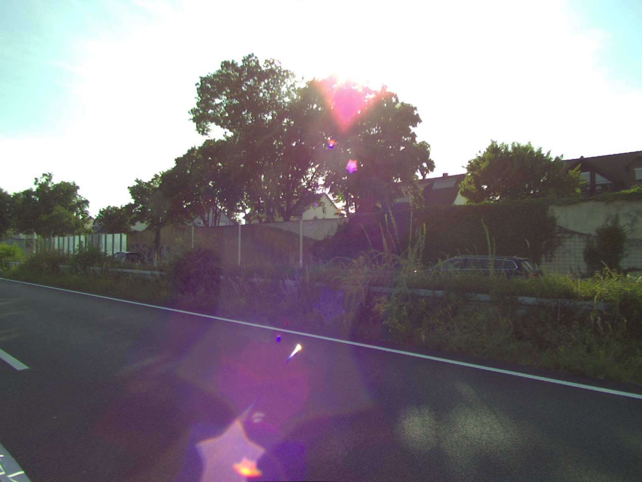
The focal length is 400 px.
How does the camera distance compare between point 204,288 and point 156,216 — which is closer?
point 204,288

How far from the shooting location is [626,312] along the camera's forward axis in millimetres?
5214

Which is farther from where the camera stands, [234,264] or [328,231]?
[328,231]

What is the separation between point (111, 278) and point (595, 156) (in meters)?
41.0

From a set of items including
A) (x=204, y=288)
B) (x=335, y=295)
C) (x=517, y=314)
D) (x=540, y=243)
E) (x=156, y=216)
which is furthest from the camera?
(x=156, y=216)

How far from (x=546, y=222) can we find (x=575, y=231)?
1023 millimetres

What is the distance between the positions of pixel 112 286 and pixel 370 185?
47.8 feet

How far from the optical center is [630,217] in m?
15.1

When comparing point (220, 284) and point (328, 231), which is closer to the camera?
point (220, 284)

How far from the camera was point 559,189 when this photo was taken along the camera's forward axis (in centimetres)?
2077

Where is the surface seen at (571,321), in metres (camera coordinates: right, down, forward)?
(3.37, 1.06, 5.58)

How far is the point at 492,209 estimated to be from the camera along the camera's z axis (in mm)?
17833

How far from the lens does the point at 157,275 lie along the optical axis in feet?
40.1

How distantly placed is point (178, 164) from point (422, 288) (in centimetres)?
3391

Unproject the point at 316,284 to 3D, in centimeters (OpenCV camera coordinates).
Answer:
(-10, 88, 834)

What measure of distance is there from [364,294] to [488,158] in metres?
16.3

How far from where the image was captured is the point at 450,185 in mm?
43917

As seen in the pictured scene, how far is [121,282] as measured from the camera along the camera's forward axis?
44.7 feet

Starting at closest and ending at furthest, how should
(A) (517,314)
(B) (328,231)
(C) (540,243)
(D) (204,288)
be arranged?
(A) (517,314)
(D) (204,288)
(C) (540,243)
(B) (328,231)

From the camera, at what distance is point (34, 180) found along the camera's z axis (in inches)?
2882

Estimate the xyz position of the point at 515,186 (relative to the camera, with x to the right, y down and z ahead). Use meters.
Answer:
(9.48, -2.60, 20.06)

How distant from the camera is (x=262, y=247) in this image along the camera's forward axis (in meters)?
27.3

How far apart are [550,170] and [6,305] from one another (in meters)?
23.9
